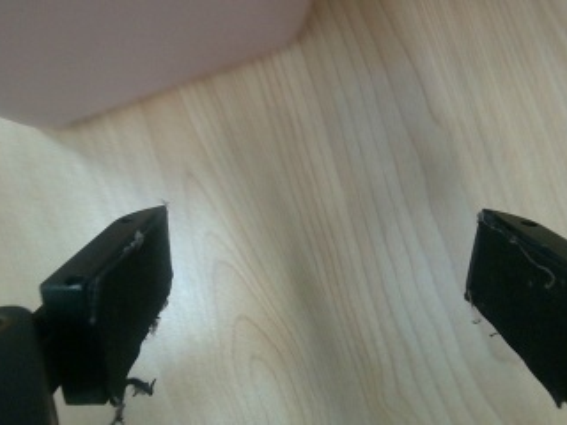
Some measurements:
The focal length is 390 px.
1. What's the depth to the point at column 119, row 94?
Around 0.168 metres.
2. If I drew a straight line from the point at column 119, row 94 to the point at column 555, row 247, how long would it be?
Around 0.167 metres.
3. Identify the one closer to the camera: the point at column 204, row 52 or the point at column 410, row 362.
The point at column 204, row 52.
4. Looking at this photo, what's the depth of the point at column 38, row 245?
Around 0.184 metres.
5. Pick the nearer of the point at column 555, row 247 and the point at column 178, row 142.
The point at column 555, row 247.
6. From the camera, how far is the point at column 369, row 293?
Around 0.197 metres.
